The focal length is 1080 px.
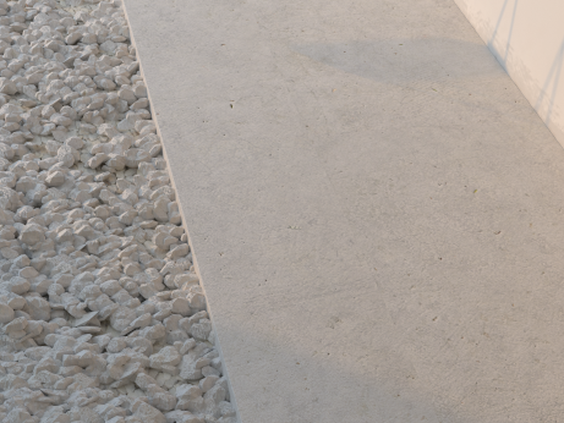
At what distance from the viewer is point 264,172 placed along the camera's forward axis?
284 centimetres

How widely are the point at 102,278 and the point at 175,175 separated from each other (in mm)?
432

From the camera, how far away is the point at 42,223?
8.62ft

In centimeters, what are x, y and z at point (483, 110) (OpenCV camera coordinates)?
(57, -28, 318)

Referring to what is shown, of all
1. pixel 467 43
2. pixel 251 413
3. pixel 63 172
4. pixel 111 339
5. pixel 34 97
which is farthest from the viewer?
pixel 467 43

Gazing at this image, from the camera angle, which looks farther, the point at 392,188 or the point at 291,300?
the point at 392,188

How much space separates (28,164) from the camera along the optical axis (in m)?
2.80

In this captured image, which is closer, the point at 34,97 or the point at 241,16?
the point at 34,97

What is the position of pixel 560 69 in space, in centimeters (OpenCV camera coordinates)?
(75, -38, 305)

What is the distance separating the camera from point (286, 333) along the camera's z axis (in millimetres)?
2366

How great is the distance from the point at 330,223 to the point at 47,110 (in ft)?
2.94

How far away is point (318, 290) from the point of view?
249cm

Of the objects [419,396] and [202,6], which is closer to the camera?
[419,396]

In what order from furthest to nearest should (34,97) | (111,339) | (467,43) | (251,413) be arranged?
(467,43), (34,97), (111,339), (251,413)

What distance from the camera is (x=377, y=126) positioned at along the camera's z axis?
120 inches

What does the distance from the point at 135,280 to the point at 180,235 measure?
0.67ft

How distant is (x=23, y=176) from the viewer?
2765 millimetres

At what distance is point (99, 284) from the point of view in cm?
246

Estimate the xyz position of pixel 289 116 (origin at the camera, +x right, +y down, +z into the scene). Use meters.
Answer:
(0.02, -0.26, 3.06)

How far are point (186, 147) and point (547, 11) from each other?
3.49ft

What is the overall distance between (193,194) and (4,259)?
51 centimetres

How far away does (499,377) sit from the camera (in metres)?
2.32

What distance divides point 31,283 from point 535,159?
55.1 inches
